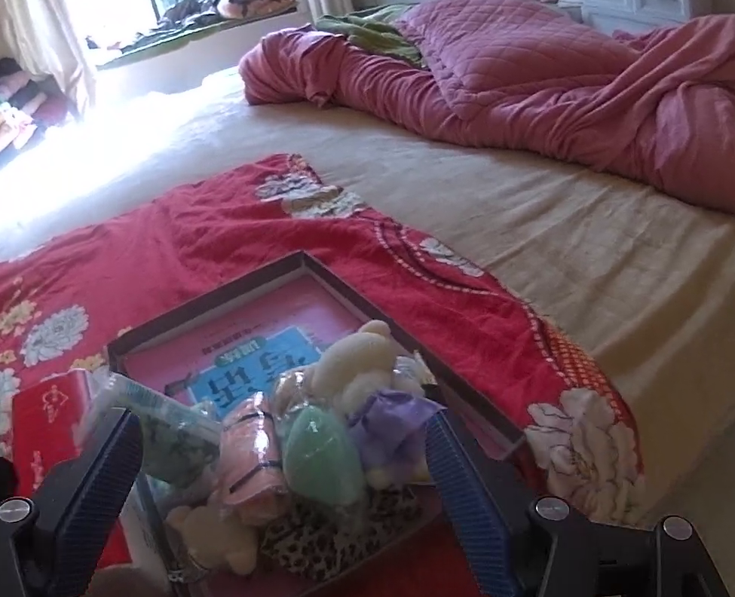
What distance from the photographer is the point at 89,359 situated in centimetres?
42.7

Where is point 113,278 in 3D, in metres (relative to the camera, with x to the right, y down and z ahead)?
(-0.340, -0.027, 0.561)

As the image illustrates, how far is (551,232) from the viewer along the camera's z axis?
1.626 feet

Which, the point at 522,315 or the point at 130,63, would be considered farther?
the point at 130,63

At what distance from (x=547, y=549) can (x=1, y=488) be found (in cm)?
17.6

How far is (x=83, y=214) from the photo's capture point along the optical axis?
787 millimetres

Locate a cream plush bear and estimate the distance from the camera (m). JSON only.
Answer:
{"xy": [358, 360], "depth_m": 0.279}

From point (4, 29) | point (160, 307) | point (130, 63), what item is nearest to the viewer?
point (160, 307)

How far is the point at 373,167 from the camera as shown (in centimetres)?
72.3

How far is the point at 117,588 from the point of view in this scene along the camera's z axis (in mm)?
183

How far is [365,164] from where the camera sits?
2.427 ft

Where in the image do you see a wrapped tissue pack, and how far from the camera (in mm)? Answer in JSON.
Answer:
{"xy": [177, 439], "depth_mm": 241}

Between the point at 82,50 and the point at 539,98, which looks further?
the point at 82,50

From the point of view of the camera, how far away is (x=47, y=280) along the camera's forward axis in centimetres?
58.4

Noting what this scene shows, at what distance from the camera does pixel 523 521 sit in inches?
3.01

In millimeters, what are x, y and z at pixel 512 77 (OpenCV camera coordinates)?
(258, -366, 700)

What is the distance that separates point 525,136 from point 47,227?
897 millimetres

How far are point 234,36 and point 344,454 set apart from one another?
10.241 ft

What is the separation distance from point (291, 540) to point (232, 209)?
0.499m

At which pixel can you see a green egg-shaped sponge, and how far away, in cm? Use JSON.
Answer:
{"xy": [324, 447], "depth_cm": 22.8}

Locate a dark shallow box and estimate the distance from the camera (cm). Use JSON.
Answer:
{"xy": [215, 296], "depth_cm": 44.6}

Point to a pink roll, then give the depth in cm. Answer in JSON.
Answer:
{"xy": [249, 454], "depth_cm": 25.4}
